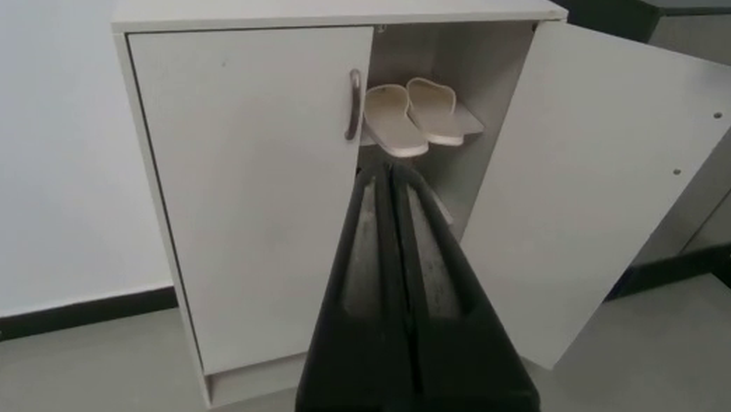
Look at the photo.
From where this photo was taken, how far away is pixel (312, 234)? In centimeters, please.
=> 60 cm
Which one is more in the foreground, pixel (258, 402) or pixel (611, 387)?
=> pixel (258, 402)
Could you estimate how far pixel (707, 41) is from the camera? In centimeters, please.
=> 63 cm
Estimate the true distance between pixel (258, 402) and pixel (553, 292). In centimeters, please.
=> 55 cm
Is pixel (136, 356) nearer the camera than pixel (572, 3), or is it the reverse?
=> pixel (572, 3)
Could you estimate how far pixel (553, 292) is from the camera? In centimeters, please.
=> 71 cm
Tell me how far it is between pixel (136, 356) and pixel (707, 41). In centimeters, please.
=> 107 cm
